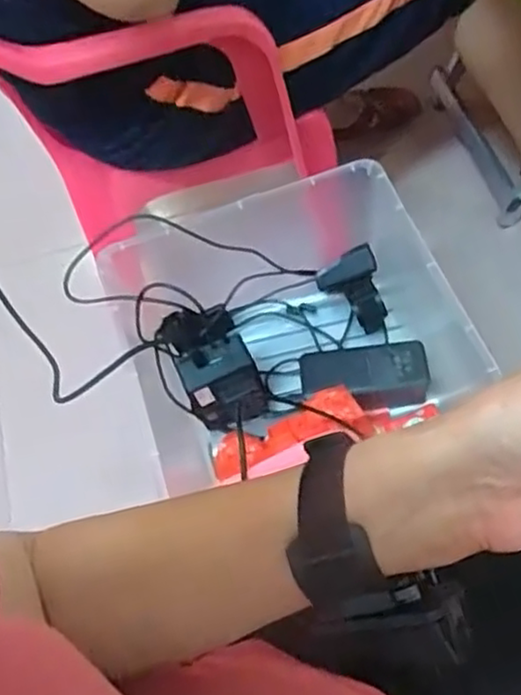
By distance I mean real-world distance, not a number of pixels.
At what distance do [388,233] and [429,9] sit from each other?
11.27 inches

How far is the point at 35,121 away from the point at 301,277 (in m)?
0.330

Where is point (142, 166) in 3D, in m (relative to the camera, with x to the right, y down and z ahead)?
(-0.123, -0.203, 0.792)

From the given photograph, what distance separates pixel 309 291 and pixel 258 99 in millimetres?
217

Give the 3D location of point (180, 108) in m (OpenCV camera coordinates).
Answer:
(-0.074, -0.246, 0.724)

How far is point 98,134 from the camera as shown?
0.748 meters

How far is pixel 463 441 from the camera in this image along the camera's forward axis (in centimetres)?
23.4

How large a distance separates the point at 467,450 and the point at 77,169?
743 millimetres

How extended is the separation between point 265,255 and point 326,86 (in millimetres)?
218

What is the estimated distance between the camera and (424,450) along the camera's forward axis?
0.242 meters

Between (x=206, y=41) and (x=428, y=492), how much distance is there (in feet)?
1.749

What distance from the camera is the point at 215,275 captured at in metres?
0.748

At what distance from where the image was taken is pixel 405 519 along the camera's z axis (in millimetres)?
248

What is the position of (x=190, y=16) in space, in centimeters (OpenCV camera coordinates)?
(-5.6, -29.8, 63.0)

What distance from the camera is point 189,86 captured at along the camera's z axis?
0.698 meters

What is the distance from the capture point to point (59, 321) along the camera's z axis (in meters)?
1.258

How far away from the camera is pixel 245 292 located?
0.773 metres

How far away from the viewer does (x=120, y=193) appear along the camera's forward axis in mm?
866
